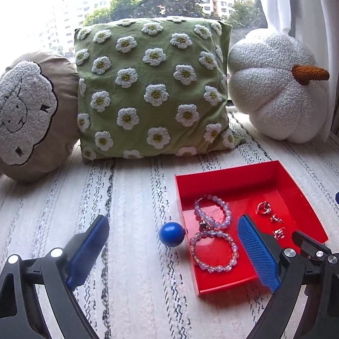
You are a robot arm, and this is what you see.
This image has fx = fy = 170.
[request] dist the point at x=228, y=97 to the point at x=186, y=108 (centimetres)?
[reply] 32 centimetres
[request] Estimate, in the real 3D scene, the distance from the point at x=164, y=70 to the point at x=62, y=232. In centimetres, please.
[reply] 37 centimetres
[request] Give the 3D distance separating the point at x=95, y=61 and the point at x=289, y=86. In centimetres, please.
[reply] 45 centimetres
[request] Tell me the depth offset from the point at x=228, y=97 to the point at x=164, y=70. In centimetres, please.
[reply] -25 centimetres
